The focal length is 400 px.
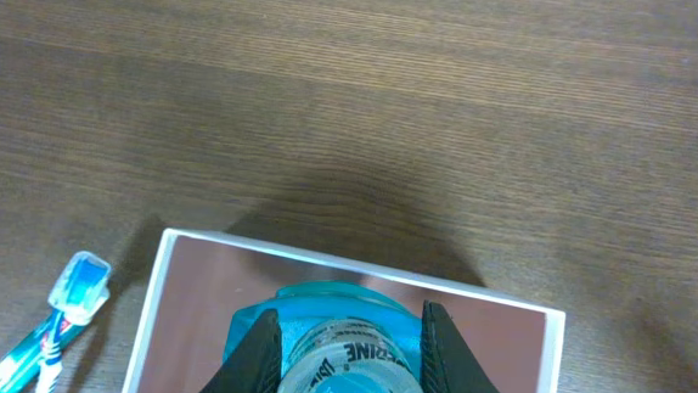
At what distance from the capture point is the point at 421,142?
0.288 m

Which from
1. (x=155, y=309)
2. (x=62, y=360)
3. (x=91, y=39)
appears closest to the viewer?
(x=155, y=309)

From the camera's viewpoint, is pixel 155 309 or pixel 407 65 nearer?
pixel 155 309

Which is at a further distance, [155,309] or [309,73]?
[309,73]

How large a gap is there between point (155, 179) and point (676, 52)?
0.398 metres

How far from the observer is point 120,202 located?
27.8cm

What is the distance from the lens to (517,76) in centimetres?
29.6

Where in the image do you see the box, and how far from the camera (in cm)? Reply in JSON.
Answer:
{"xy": [190, 315], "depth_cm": 25.5}

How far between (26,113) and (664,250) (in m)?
0.475

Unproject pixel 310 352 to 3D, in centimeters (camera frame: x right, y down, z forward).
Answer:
(-0.8, 3.1, 7.8)

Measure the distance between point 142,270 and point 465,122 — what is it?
25.5 centimetres

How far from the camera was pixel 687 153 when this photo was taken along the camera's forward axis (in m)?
0.291

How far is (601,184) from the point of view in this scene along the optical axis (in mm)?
287

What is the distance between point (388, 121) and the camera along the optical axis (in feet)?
0.950

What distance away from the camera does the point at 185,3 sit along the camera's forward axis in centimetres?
29.7

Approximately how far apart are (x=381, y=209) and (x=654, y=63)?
9.14 inches

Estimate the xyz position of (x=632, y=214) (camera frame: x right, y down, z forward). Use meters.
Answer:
(0.200, 0.013, 0.285)

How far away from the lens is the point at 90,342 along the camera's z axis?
267mm
